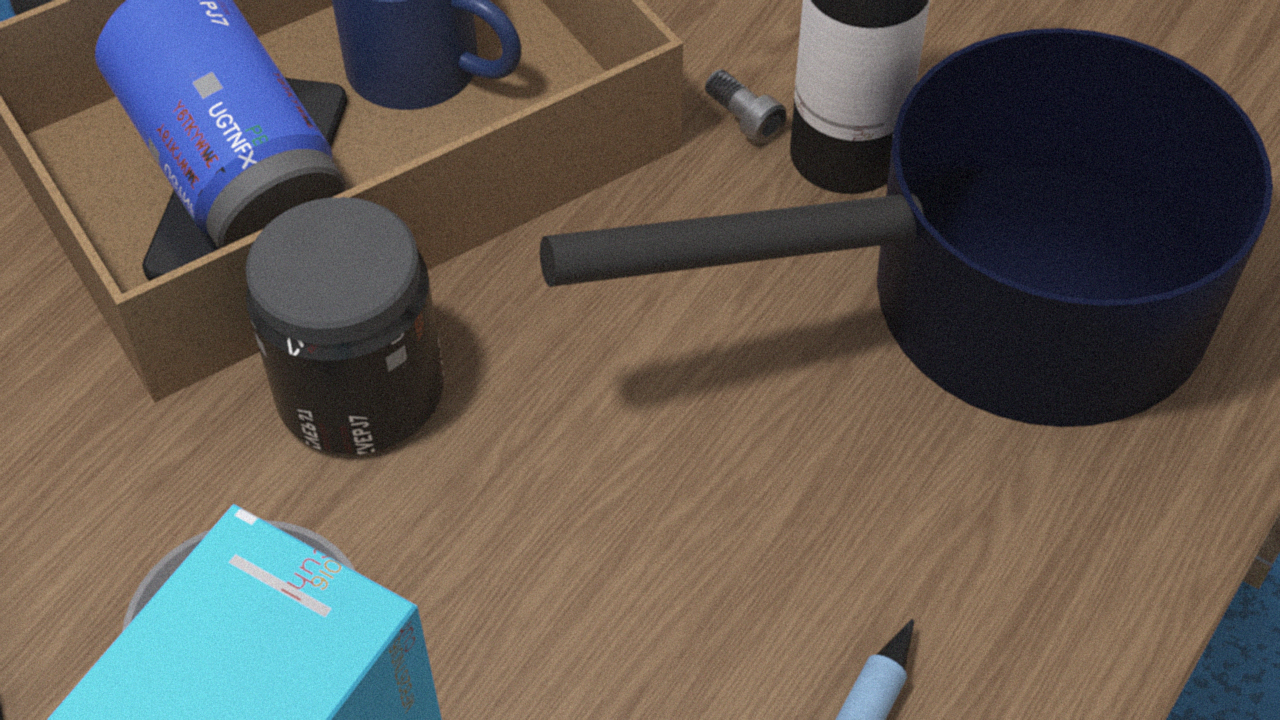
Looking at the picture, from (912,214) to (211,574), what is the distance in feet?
1.456

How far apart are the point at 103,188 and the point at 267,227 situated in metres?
0.185

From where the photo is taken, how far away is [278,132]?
841 mm

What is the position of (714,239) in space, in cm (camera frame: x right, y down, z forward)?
(3.2, -5.1, 76.5)

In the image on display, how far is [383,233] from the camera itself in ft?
2.571

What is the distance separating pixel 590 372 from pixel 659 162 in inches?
5.53

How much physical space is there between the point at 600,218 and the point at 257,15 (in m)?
0.231

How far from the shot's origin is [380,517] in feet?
2.666

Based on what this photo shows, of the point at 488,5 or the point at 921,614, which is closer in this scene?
the point at 921,614

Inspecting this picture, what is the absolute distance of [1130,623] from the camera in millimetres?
779

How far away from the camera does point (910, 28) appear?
0.844 meters

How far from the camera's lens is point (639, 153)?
930 mm

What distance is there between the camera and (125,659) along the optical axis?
0.417 metres

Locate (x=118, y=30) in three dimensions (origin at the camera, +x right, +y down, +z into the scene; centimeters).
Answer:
(-25.1, -15.9, 86.5)

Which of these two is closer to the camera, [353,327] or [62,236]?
[353,327]

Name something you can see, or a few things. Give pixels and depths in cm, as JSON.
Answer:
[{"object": "jar", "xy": [345, 325], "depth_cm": 75.6}, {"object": "pot", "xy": [1035, 207], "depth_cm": 91.6}]

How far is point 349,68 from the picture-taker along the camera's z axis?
95.8 centimetres

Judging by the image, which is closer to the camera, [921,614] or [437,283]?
[921,614]
